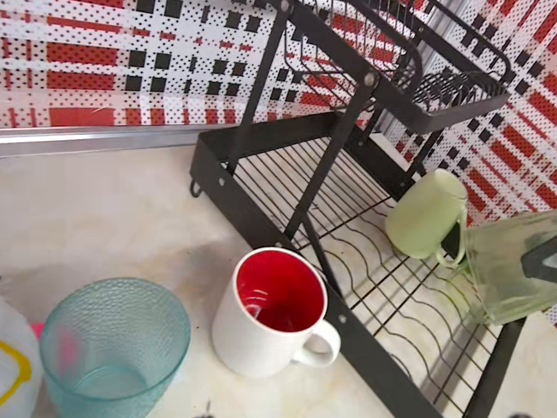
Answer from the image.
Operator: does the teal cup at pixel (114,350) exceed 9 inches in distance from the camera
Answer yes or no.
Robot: Yes.
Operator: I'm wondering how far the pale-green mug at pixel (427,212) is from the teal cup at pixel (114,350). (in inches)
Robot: ~14.5 inches.
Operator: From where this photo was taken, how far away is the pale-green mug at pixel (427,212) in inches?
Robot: ~18.6 inches.
